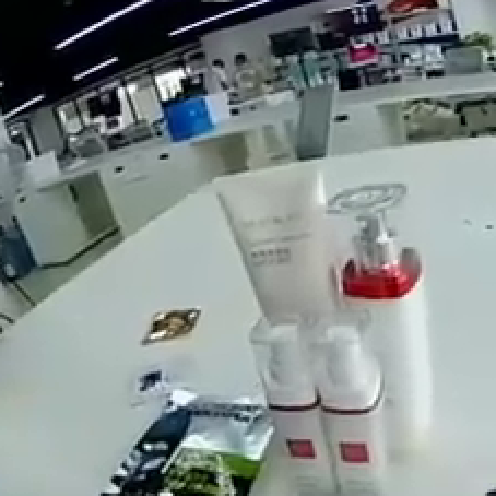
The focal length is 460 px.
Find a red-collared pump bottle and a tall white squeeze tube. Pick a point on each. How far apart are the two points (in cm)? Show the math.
Red-collared pump bottle: at (383, 276), depth ≈ 21.7 cm
Tall white squeeze tube: at (276, 210), depth ≈ 23.7 cm
Gap across the image ≈ 6.2 cm
Depth gap = 23.7 - 21.7 = 2.0 cm
Total distance = sqrt(gap across the image^2 + depth gap^2) = sqrt(6.2^2 + 2.0^2) = 6.5 cm
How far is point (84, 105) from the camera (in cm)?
532.2
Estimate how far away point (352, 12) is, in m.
4.199
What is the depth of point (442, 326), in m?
0.371
